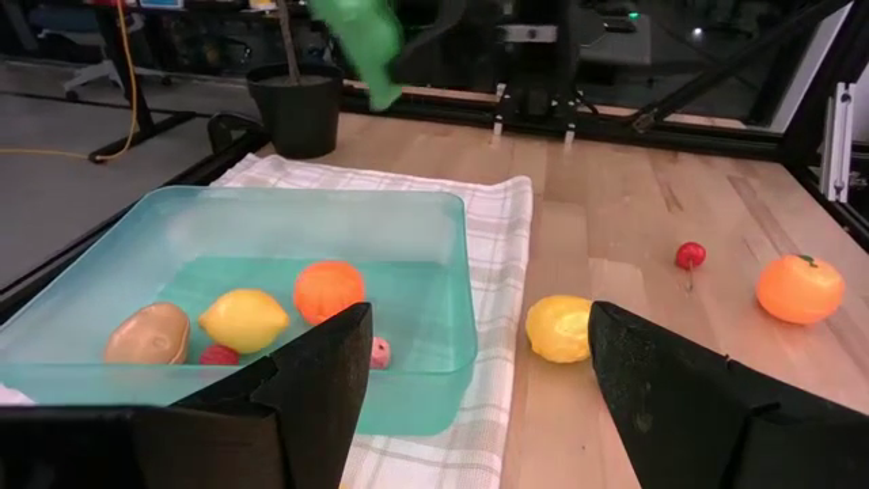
1. Quick one: is the lemon at (245, 319) under 4 inches wide?
yes
2. camera to the potato at (150, 333) distance pls
Answer in inches. Round it. Number only.
10
3. What is the depth value of the lemon at (245, 319) in inches? Round it. Number only.
11
